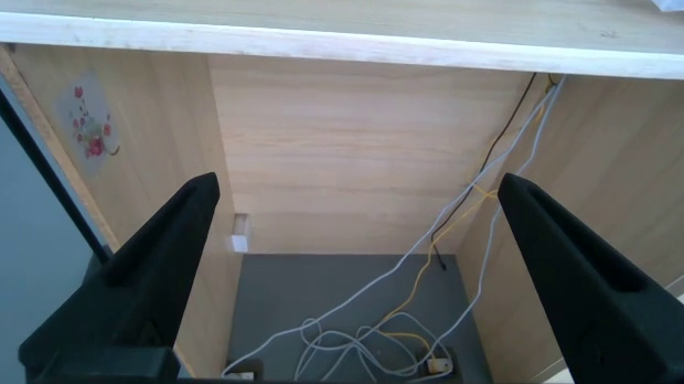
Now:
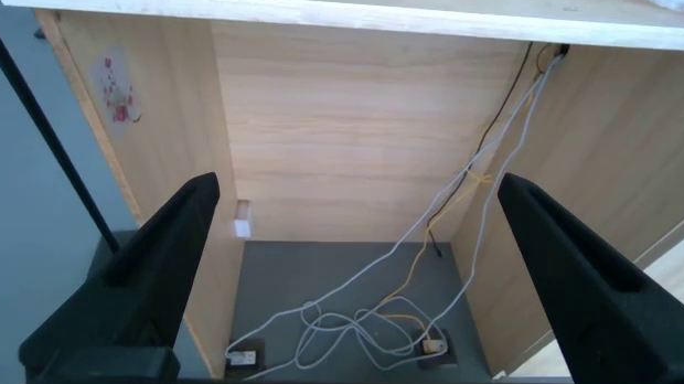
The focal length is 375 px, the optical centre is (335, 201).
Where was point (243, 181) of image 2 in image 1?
[240, 195]
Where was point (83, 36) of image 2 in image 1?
[46, 66]
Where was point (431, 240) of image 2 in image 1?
[435, 253]
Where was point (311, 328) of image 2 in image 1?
[311, 347]
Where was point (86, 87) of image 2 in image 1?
[51, 123]
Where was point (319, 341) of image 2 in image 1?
[319, 361]
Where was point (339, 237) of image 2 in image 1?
[340, 250]
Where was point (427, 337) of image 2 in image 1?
[432, 356]
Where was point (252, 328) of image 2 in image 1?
[249, 349]
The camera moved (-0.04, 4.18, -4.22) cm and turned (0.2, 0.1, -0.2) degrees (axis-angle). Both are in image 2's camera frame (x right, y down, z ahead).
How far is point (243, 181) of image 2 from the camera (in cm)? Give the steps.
In image 1: (240, 195)
Lens distortion: small
With the camera's turn undone = (240, 195) rotated by (-0.2, -0.1, 0.2) degrees = (239, 196)
Parallax in y = 196 - 181 = 15 px
Pixels from centre = 196 - 201 = -5 px
Depth = (focal length × move down - pixels from centre × move ahead) / parallax = (375 × 4.18 - (-5) × (-4.22)) / 15 = (1567.5 - 21.1) / 15 = 1546.4 / 15 = 103.1 cm
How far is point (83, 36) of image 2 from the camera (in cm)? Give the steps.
In image 1: (46, 66)
Lens distortion: small
With the camera's turn undone = (46, 66) rotated by (-0.2, -0.1, 0.2) degrees = (46, 66)
Parallax in x = 46 - 83 = -37 px
Pixels from centre = 46 - 335 = -289 px
Depth = (focal length × move right - pixels from centre × move ahead) / parallax = (375 × (-0.04) - (-289) × (-4.22)) / (-37) = (-15 - 1219.58) / (-37) = -1234.58 / (-37) = 33.4 cm
